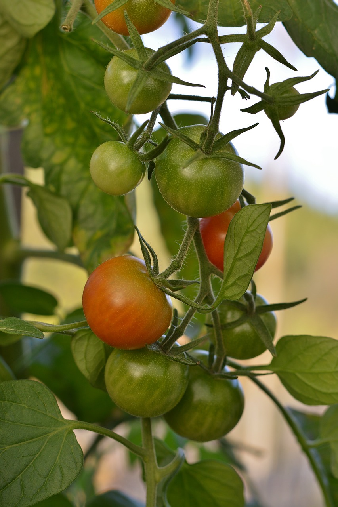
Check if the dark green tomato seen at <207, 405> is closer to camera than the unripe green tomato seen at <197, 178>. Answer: No.
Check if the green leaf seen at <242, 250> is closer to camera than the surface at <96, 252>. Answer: Yes.
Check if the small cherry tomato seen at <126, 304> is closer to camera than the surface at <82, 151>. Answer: Yes.
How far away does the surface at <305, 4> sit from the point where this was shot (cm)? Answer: 32.3 centimetres.
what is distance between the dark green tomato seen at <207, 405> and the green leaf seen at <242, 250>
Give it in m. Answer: 0.080 metres.
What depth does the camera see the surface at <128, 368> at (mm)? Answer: 298 millimetres.
